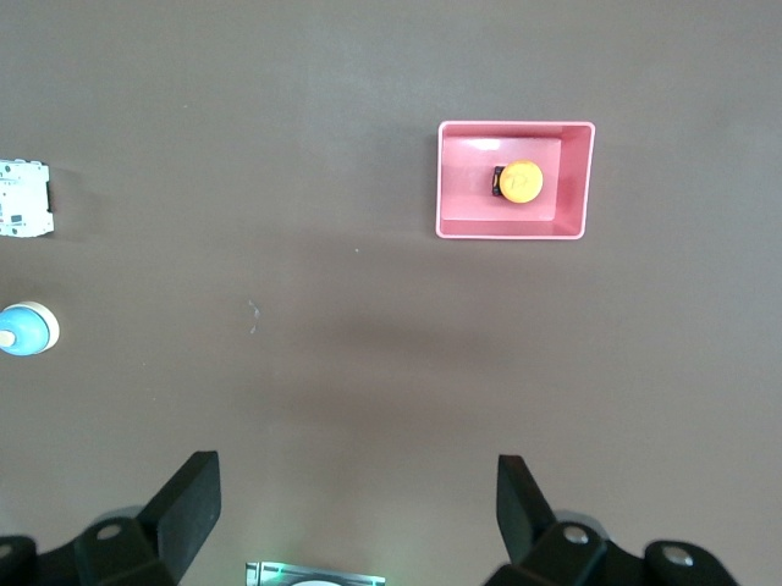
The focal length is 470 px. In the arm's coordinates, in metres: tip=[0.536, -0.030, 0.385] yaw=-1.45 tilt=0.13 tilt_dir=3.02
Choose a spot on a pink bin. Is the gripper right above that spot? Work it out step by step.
Pink bin: pixel (477, 147)
Where the gripper would land: (391, 264)
Offset right in the image ≈ 0.094 m
Offset up in the image ≈ 0.129 m
Image right, in the arm's axes = (cos(yaw), sin(yaw)) = (cos(-1.45), sin(-1.45)) = (0.121, -0.993)
Image up, in the arm's axes = (-sin(yaw), cos(yaw)) = (0.993, 0.121)
Move = offset right × image right + offset up × image up = 0.094 × (0.121, -0.993) + 0.129 × (0.993, 0.121) = (0.139, -0.078) m
Goal = tip + move = (0.536, -0.030) + (0.139, -0.078) = (0.675, -0.108) m
Length of the move = √(0.139² + (-0.078)²) = 0.159 m
Lined up (within 0.02 m)? 0.159 ≥ 0.02, so no
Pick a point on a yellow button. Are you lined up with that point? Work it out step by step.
Yellow button: pixel (522, 176)
Where the gripper would land: (391, 264)
Offset right in the image ≈ 0.124 m
Offset up in the image ≈ 0.098 m
Image right, in the arm's axes = (cos(yaw), sin(yaw)) = (cos(-1.45), sin(-1.45)) = (0.121, -0.993)
Image up, in the arm's axes = (-sin(yaw), cos(yaw)) = (0.993, 0.121)
Move = offset right × image right + offset up × image up = 0.124 × (0.121, -0.993) + 0.098 × (0.993, 0.121) = (0.112, -0.111) m
Goal = tip + move = (0.536, -0.030) + (0.112, -0.111) = (0.648, -0.141) m
Length of the move = √(0.112² + (-0.111)²) = 0.158 m
Lined up (within 0.02 m)? 0.158 ≥ 0.02, so no
